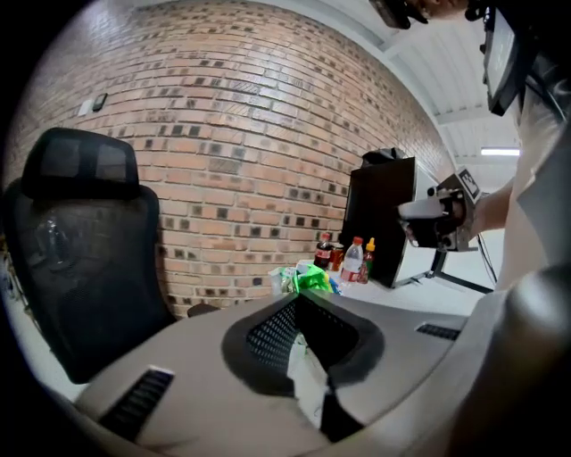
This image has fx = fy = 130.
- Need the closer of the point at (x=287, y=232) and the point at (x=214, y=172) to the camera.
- the point at (x=214, y=172)
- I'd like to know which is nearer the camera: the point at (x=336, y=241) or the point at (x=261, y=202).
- the point at (x=261, y=202)
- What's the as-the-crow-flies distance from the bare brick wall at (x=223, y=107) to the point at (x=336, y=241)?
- 79.6cm
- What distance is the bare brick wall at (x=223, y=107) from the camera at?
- 38.8cm
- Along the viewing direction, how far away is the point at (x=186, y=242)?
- 44.1cm
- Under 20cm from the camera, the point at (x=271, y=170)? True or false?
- false
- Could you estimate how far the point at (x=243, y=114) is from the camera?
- 42.2cm
